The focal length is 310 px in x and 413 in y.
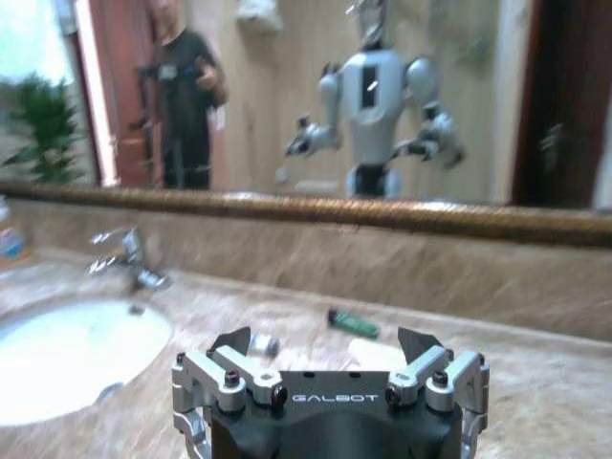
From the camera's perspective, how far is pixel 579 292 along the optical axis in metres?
0.543

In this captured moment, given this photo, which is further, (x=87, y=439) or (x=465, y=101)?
(x=465, y=101)

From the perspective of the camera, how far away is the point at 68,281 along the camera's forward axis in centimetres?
85.0

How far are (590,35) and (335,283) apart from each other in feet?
4.156

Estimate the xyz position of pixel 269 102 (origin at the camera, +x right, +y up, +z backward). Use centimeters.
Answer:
(-39.4, 98.2, -305.0)

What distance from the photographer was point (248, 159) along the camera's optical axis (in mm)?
2779

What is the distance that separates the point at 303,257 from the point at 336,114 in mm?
967

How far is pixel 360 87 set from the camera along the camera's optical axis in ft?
4.537

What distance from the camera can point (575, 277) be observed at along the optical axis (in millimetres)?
542

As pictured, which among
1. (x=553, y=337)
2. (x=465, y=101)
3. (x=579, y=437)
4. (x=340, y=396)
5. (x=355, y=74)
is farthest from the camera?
(x=465, y=101)

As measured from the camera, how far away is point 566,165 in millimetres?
1302

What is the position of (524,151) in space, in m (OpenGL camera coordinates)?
(1.029, 0.301, -1.467)

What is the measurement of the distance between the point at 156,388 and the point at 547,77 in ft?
5.695

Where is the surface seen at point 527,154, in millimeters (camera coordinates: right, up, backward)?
(1041, 290, -1465)

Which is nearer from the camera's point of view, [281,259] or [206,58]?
[281,259]

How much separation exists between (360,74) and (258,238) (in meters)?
0.900

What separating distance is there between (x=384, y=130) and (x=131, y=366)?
47.44 inches

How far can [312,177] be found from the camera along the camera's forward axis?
3246mm

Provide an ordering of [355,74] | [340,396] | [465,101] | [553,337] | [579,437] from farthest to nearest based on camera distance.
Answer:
1. [465,101]
2. [355,74]
3. [553,337]
4. [579,437]
5. [340,396]

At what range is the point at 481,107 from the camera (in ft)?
8.326

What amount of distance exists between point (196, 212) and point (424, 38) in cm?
257.0

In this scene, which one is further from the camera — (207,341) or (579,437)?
(207,341)

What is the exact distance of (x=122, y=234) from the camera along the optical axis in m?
0.759
